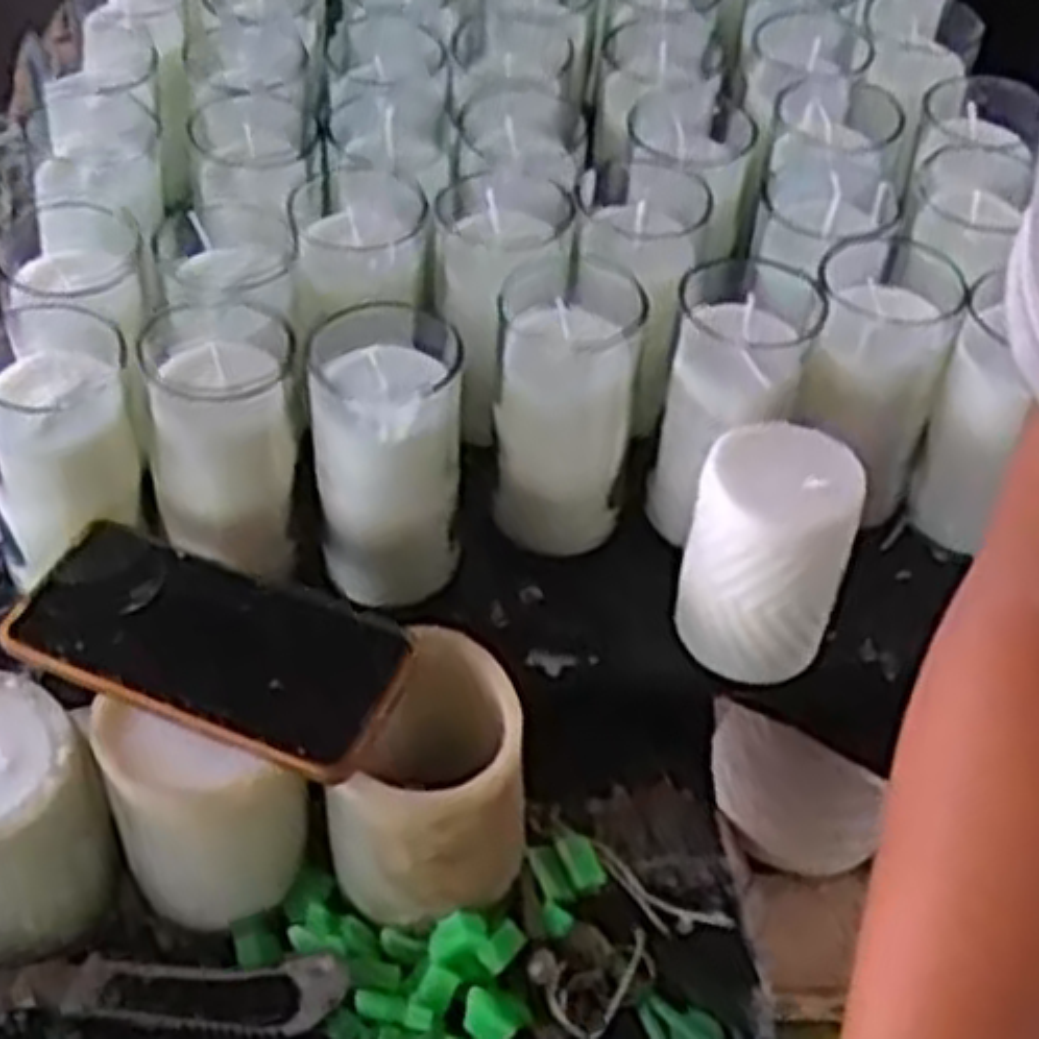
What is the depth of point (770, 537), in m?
0.641
